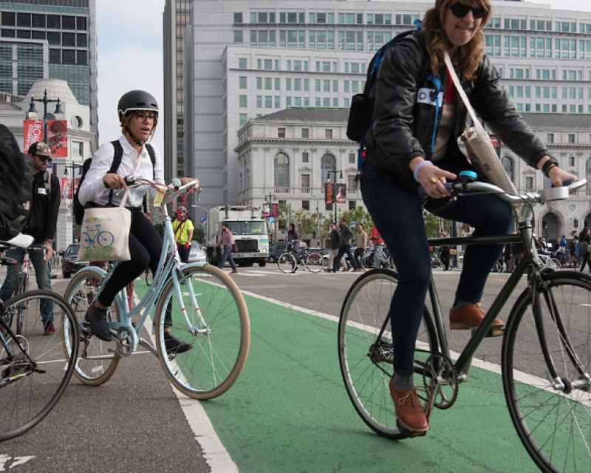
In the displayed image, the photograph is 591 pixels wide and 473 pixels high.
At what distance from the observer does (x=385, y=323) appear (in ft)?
9.80

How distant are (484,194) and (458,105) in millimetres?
407

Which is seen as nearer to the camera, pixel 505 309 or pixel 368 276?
pixel 505 309

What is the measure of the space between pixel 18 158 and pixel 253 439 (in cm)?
172

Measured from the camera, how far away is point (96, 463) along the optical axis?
266cm

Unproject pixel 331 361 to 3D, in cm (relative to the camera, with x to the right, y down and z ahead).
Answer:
(29, 100, 486)

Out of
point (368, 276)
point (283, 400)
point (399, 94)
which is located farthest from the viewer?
point (283, 400)

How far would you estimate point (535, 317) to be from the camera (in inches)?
85.7

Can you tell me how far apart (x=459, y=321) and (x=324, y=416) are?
3.35 ft

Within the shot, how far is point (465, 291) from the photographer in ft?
8.99

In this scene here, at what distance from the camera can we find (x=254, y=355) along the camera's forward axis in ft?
17.3

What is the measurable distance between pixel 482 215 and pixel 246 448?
59.5 inches

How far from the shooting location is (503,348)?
7.53 ft

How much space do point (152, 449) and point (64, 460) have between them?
383mm

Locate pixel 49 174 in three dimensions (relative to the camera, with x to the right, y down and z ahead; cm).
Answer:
(-290, -73, 716)

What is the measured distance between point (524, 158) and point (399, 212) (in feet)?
2.02

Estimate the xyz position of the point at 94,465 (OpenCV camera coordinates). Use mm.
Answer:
(-877, 996, 2645)

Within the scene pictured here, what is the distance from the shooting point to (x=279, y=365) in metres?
4.80

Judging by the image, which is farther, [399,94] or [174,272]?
[174,272]

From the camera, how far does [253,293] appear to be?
11953 millimetres

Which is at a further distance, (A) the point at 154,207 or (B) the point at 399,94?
(A) the point at 154,207

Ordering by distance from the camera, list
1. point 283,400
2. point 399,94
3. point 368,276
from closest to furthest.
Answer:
point 399,94, point 368,276, point 283,400

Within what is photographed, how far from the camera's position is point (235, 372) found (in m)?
3.46
